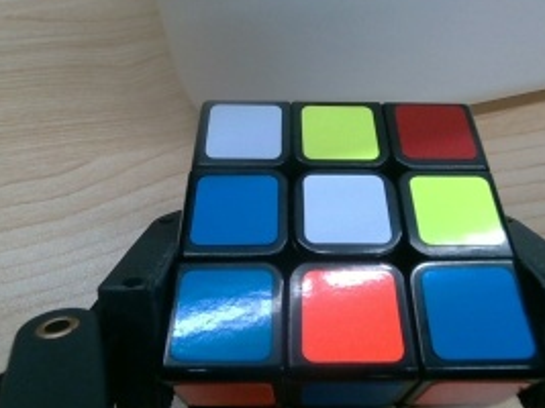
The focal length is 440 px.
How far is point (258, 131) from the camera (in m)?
0.093
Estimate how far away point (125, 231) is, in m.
0.142
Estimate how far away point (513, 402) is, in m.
0.116
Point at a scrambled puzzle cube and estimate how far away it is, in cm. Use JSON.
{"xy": [350, 327], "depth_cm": 6.9}
